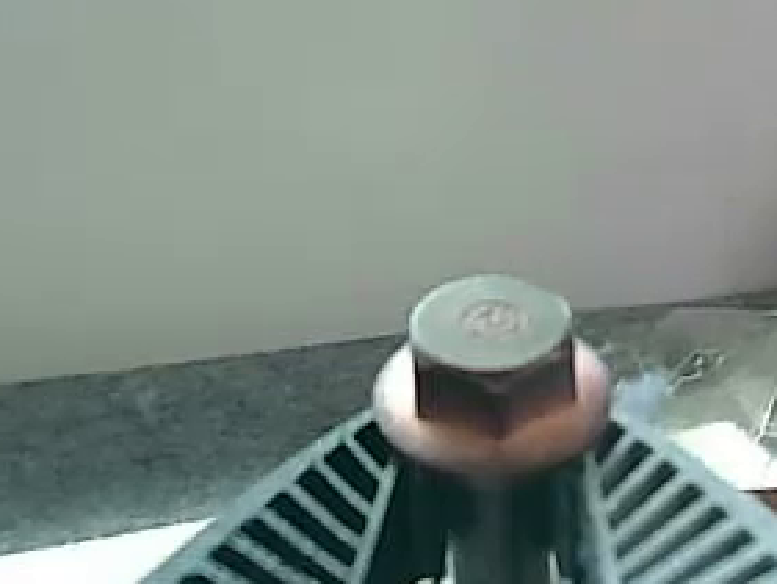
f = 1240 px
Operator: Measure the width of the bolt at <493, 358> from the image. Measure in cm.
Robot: ~1.6 centimetres.
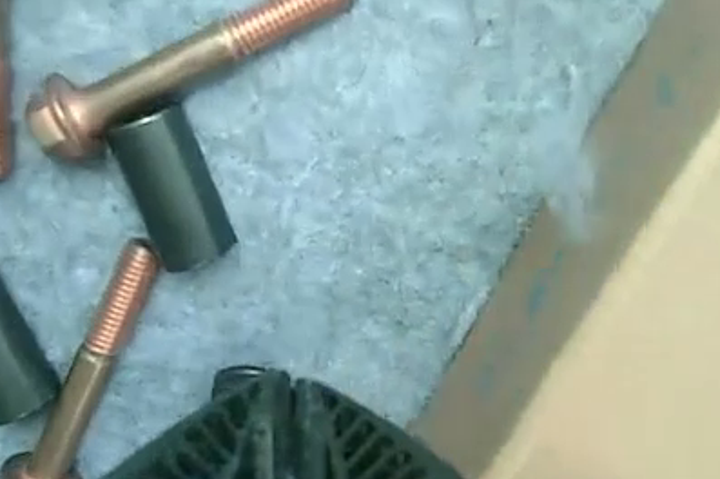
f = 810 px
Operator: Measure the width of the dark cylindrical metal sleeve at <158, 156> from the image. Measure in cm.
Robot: ~1.7 centimetres.
